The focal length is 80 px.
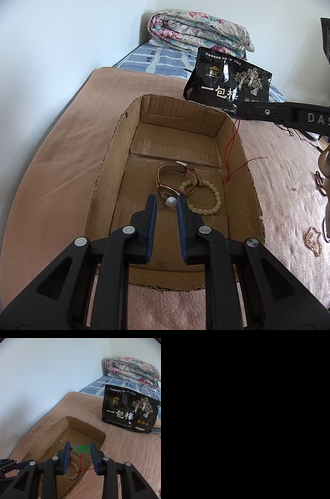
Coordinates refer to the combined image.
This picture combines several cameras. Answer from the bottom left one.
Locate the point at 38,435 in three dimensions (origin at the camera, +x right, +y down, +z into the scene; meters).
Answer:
(-0.194, 0.073, 0.307)

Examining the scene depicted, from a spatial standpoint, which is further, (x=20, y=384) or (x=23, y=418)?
(x=23, y=418)

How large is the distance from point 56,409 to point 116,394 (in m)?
0.32

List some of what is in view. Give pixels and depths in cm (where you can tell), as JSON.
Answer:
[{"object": "green jade pendant", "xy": [81, 448]}, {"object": "folded floral quilt", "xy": [133, 370], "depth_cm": 58.7}, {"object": "black pouch", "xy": [130, 411], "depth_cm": 23.7}]

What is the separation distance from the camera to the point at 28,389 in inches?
11.00

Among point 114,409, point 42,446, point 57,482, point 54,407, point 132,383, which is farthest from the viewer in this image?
point 132,383

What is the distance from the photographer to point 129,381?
2.230 feet

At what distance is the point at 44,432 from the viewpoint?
314 mm

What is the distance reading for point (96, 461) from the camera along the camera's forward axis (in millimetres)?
71

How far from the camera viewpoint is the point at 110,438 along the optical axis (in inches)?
10.01

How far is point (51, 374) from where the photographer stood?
351 millimetres

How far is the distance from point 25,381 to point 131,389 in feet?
2.52

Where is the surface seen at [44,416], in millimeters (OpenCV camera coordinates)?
(-197, -11, 385)

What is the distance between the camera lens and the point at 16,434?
11.02 inches

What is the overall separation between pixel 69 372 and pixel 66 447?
494 mm

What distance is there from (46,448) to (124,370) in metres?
1.01

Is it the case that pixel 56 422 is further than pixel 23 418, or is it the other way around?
pixel 23 418

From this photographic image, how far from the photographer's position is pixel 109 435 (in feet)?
0.87
